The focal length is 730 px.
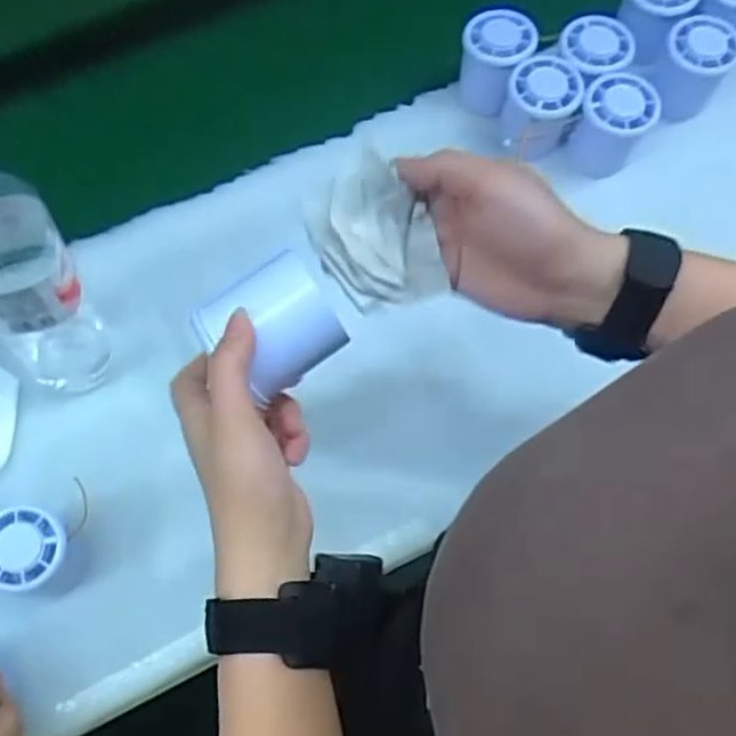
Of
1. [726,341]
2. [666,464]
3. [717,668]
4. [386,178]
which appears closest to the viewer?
[717,668]

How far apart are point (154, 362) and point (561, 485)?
387mm

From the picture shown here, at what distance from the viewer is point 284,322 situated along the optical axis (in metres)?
0.326

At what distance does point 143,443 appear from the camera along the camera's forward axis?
0.523 metres

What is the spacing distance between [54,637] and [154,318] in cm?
24.5

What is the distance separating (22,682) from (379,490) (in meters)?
0.277

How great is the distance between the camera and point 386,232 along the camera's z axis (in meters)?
0.371

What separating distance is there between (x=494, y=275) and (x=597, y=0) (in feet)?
2.947

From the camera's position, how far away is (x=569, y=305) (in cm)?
35.4

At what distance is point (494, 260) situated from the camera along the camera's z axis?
1.159ft

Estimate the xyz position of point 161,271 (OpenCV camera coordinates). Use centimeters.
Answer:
(-16.5, -7.6, 58.4)

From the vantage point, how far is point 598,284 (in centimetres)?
34.7

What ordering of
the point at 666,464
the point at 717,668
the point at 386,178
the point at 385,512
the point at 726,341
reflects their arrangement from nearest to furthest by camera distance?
the point at 717,668
the point at 666,464
the point at 726,341
the point at 386,178
the point at 385,512

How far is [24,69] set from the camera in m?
0.694

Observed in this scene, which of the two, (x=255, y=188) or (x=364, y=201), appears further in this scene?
(x=255, y=188)

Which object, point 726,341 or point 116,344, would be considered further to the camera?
point 116,344

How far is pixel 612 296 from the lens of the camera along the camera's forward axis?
350 mm

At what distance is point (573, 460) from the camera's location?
0.774 ft

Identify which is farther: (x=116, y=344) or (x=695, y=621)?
(x=116, y=344)

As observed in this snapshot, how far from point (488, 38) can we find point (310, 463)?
363 mm

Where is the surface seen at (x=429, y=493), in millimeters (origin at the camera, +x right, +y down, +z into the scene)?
(44, 93, 537)

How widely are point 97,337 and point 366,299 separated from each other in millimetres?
268

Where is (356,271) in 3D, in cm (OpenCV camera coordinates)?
(-0.6, -4.5, 36.1)
